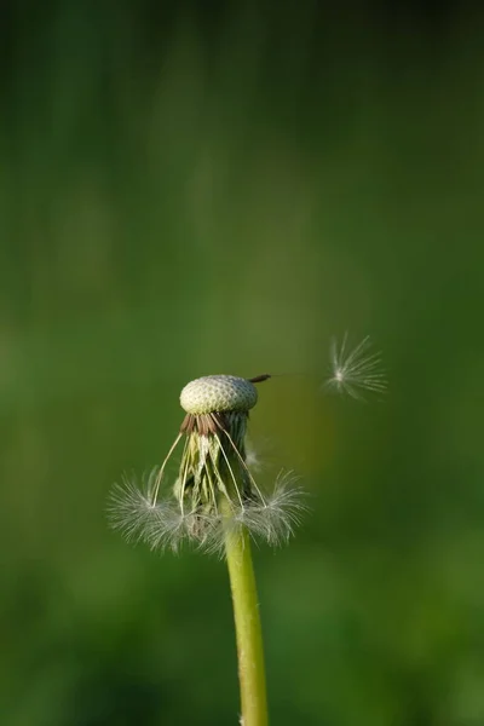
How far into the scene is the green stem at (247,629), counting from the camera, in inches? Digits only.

8.4

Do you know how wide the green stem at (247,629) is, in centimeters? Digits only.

0.3

